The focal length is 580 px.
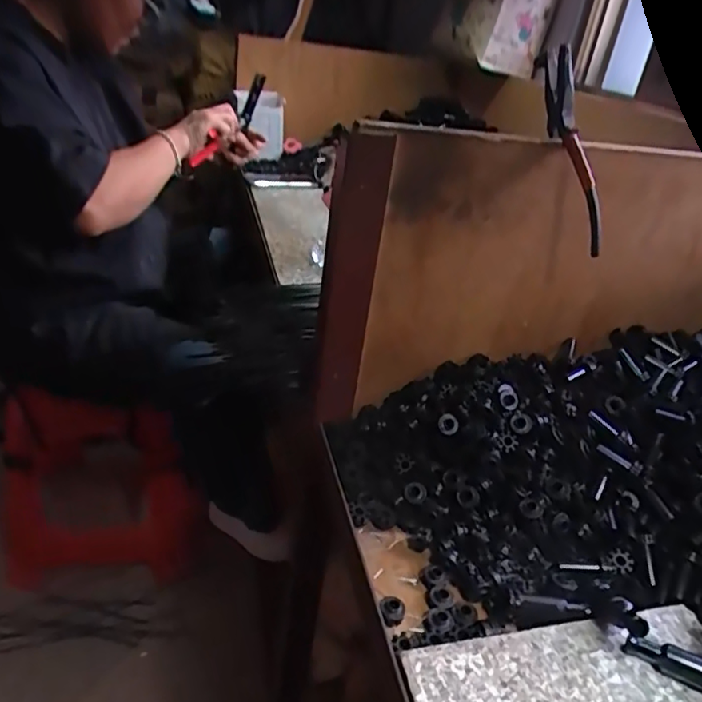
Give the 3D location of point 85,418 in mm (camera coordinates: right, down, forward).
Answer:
(-515, 131, 1114)

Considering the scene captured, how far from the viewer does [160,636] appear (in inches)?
46.06

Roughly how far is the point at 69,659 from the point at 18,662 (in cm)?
9.2

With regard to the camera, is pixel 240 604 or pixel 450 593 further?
pixel 240 604

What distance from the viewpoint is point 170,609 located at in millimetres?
1211

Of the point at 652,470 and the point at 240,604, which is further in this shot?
the point at 240,604

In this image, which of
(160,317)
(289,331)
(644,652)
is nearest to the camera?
(644,652)

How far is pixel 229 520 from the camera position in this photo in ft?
3.873

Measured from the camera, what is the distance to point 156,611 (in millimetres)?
1221

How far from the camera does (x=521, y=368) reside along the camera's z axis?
0.561 m

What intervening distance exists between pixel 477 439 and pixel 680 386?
21.3 centimetres

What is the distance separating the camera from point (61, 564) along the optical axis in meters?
1.234

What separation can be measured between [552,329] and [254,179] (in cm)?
107.7

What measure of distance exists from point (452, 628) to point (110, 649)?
1008 millimetres

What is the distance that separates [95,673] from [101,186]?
36.18 inches

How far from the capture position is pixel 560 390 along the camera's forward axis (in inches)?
21.32

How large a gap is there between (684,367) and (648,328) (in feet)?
0.217

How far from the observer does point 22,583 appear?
1.224 meters

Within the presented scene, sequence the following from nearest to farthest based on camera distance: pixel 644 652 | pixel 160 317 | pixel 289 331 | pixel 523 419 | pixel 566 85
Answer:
1. pixel 644 652
2. pixel 566 85
3. pixel 523 419
4. pixel 289 331
5. pixel 160 317

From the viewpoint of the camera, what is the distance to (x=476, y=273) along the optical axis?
533 mm

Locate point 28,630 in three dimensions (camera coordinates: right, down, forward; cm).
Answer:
(-64.8, 56.1, 115.6)

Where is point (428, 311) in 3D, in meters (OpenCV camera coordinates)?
(0.073, -0.037, 0.542)
